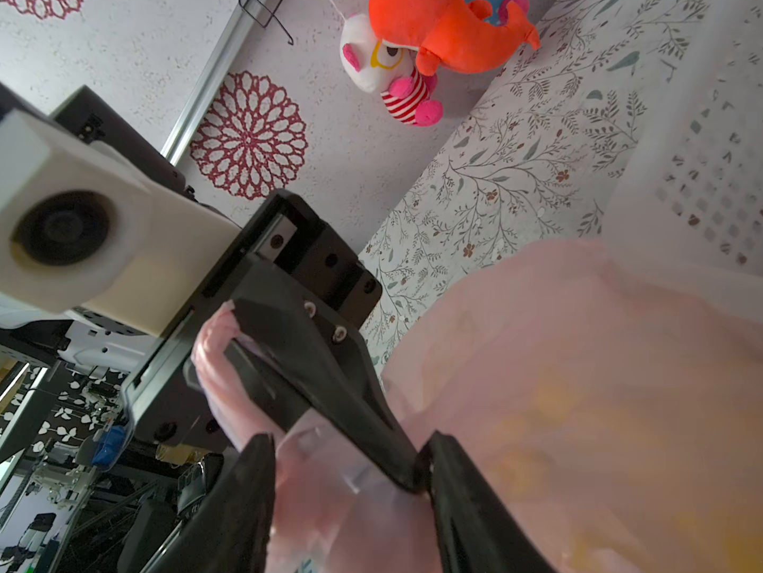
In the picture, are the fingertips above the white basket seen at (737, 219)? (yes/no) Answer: no
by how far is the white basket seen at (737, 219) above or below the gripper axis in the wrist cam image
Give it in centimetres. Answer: 1.0 centimeters up
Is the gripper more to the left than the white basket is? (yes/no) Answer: yes
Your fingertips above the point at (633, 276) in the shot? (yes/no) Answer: no
